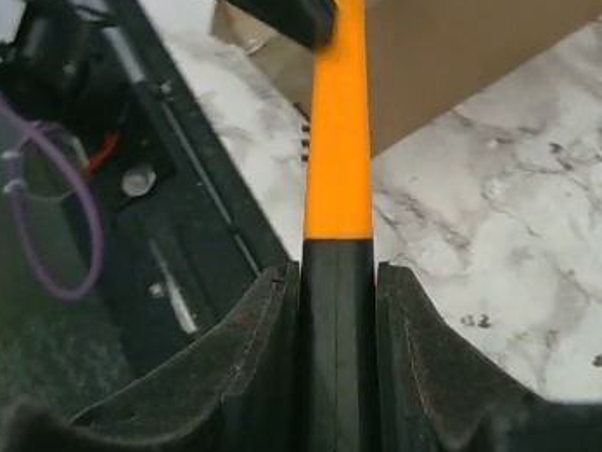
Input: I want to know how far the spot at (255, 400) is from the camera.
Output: 8.2 centimeters
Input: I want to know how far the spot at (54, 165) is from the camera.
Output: 65.2 centimeters
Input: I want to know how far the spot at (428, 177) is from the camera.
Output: 50.8 centimeters
